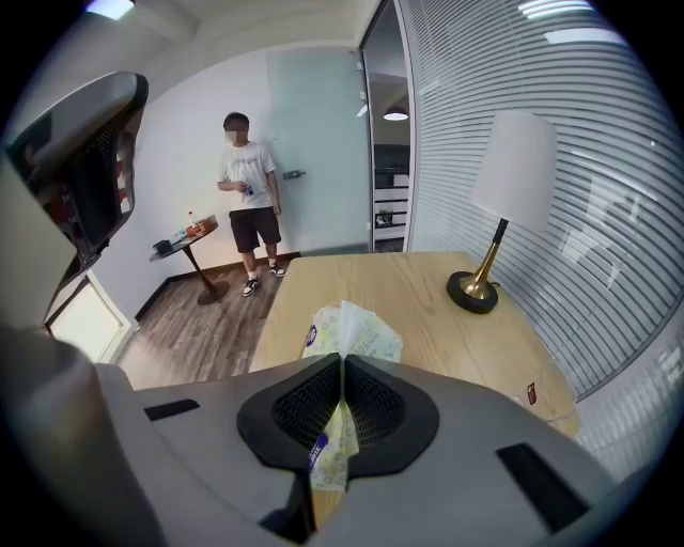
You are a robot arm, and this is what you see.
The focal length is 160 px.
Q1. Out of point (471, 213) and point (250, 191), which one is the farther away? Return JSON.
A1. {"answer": "point (250, 191)"}

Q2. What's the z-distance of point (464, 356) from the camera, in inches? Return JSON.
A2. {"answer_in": 9.3}

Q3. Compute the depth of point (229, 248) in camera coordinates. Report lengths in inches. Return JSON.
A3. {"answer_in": 73.9}

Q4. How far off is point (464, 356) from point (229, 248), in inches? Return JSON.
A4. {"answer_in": 96.2}

